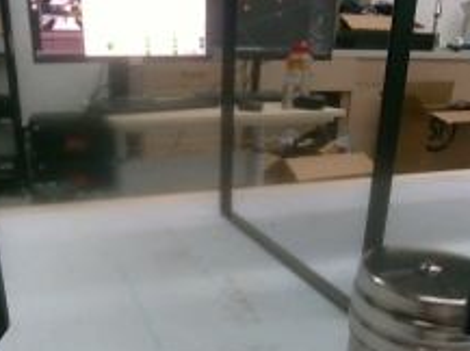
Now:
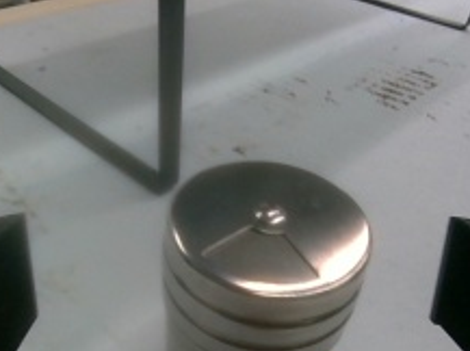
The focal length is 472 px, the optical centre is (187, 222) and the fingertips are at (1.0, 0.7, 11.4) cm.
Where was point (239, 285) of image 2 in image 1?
[403, 292]
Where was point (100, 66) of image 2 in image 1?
[318, 227]
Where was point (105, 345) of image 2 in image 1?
out of view
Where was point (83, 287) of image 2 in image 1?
out of view
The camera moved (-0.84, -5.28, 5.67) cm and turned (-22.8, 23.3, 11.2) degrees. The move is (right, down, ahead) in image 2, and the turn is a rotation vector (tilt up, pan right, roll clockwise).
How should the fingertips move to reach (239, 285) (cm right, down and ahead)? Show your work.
Match in image 1: (403, 292)
Lens distortion: small
Corrected for the turn = (403, 292) rotated by (22.8, -23.3, -11.2) degrees = (190, 79)
Disparity in y = 79 - 285 = -206 px
Pixels from centre = 79 - 222 = -143 px
Depth = (focal length · move down - pixels from centre · move ahead) / disparity = (472 · (-5.28) - (-143) · 5.67) / (-206) = (-2492.16 - (-810.81)) / (-206) = -1681.35 / (-206) = 8.2 cm
Right of the camera = (x - centre x) · depth / focal length = (239 - 187) · 8.2 / 472 = 0.9 cm
Down from the camera = (y - centre y) · depth / focal length = (285 - 222) · 8.2 / 472 = 1.1 cm
From the fingertips = (right, down, depth) - fingertips = (0.9, 1.1, 8.2) - (1.0, 0.7, 11.4) = (-0.1, 0.4, -3.2) cm
Is that point where the fingertips would close? maybe
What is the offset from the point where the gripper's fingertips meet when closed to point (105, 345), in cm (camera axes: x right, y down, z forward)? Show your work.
Match in image 1: out of view, so can't triangulate
Estimated depth ≈ 16.2 cm
Right of the camera = (x - centre x) · depth / focal length = (105 - 187) · 16.2 / 472 = -2.8 cm
Down from the camera = (y - centre y) · depth / focal length = (345 - 222) · 16.2 / 472 = 4.2 cm
From the fingertips = (right, down, depth) - fingertips = (-2.8, 4.2, 16.2) - (1.0, 0.7, 11.4) = (-3.8, 3.5, 4.8) cm
Is that point where the fingertips would close? no
